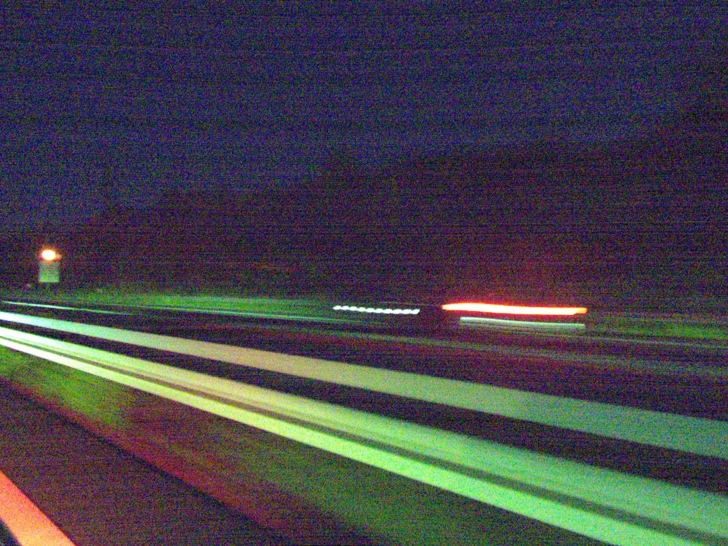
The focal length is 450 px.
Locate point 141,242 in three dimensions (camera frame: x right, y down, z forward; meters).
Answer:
(-29.34, -3.96, 57.75)

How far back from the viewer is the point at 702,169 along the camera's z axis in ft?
74.4

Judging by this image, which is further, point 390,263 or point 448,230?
point 390,263

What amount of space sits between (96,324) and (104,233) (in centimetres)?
6244

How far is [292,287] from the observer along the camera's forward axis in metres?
37.7

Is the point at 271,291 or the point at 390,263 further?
the point at 271,291

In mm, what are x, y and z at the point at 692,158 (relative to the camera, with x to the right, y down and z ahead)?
(16502, -5614, 24304)

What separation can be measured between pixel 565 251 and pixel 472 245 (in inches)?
219

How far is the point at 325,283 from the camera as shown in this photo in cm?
3626

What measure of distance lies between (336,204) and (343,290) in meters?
7.32

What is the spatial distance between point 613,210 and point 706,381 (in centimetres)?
2277

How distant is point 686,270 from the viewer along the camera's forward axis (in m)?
21.4

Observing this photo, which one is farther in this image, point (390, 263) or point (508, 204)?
point (390, 263)

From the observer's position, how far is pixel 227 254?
43.9m

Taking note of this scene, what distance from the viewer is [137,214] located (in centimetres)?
6975

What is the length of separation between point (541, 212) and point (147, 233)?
160 ft

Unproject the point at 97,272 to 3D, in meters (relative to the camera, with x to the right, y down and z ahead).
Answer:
(-41.69, -0.11, 67.85)

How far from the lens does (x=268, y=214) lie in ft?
133

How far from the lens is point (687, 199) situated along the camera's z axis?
899 inches

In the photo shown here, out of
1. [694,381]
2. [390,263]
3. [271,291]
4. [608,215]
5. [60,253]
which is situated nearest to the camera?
[694,381]

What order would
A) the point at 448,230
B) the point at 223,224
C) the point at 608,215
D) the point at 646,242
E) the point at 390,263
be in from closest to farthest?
the point at 646,242, the point at 608,215, the point at 448,230, the point at 390,263, the point at 223,224

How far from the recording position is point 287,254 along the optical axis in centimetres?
3792

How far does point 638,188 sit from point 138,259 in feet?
170
